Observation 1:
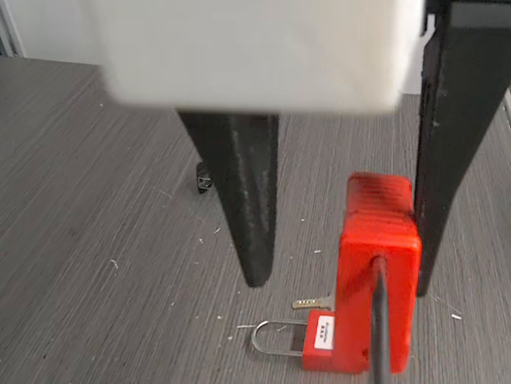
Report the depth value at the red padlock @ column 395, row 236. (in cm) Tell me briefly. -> Estimated at 11.9 centimetres.
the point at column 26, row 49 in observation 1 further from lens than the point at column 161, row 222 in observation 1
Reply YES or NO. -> YES
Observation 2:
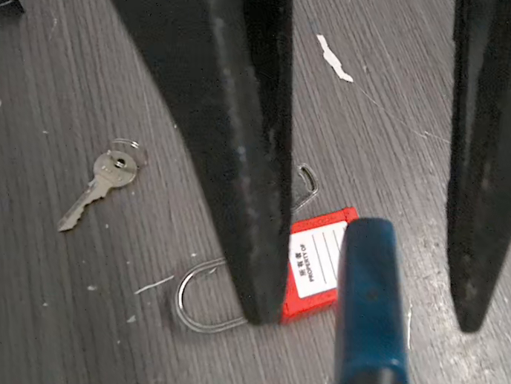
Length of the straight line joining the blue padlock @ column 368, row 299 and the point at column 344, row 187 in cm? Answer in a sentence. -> They're about 16.7 centimetres apart.
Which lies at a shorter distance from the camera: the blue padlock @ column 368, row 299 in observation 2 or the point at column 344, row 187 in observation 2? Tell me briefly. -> Looks like the blue padlock @ column 368, row 299 in observation 2.
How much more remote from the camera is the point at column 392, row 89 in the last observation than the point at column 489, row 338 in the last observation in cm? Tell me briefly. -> Estimated 5.3 centimetres.
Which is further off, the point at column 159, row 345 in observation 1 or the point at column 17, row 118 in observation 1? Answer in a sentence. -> The point at column 17, row 118 in observation 1 is further.
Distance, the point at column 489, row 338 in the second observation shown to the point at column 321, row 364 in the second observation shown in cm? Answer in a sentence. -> It comes to 8.6 centimetres.
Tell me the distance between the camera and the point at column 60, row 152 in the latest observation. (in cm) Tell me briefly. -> Around 26.3 centimetres.
